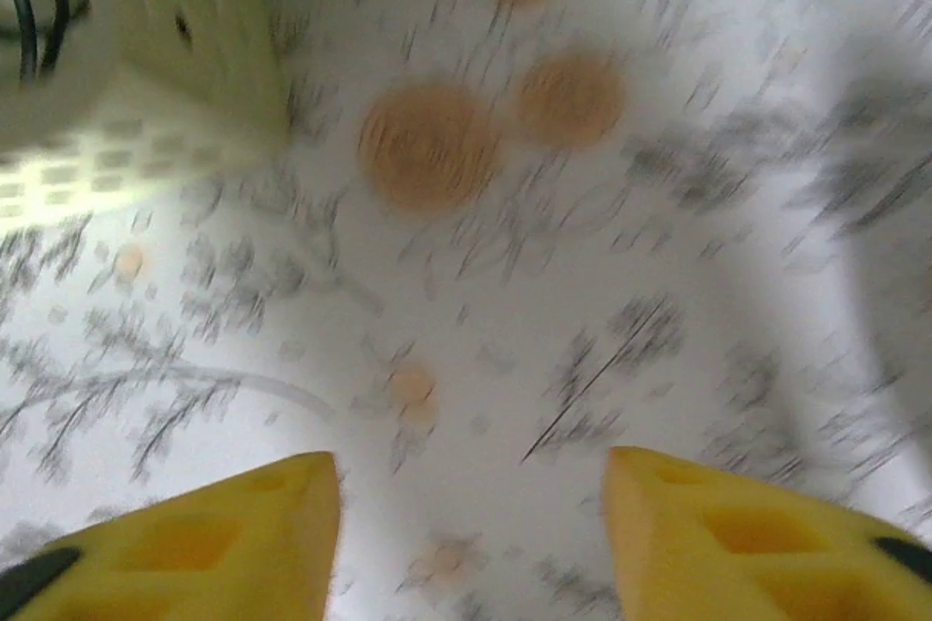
Prompt: is the walled pale plastic basket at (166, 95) more right than the gripper fingers
Response: no

Prompt: Figure out if the end effector must move up or down in its own image frame to point at the walled pale plastic basket. Tell me briefly.
Response: Up, in the image.

